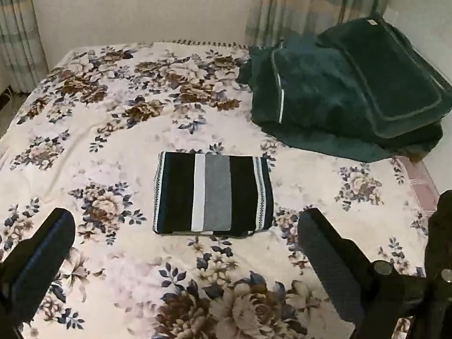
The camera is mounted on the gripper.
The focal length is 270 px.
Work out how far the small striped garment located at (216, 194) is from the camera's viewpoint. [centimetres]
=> 65.9 centimetres
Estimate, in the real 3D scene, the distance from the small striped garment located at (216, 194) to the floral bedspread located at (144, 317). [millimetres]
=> 345 millimetres
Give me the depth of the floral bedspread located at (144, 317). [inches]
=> 19.7 inches
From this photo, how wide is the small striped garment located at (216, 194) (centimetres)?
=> 29.7 centimetres
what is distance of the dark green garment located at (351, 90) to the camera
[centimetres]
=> 85.3 centimetres
